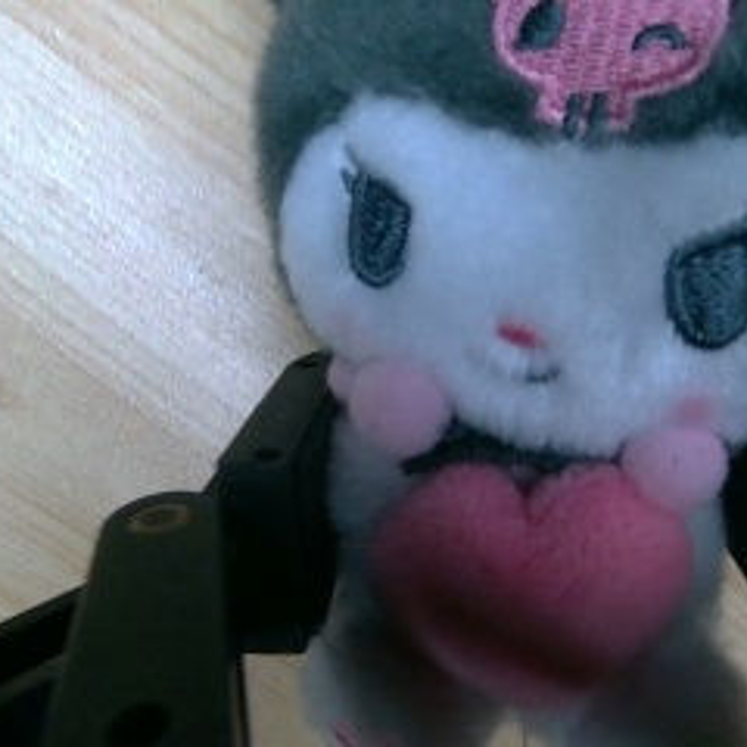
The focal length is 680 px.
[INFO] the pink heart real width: 1.1 inches
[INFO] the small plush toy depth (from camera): 2.5 inches
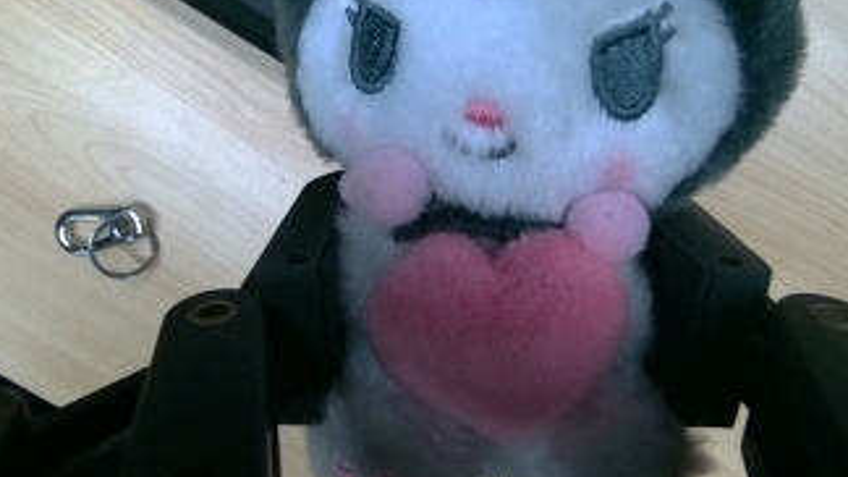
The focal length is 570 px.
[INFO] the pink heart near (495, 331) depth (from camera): 2.8 inches
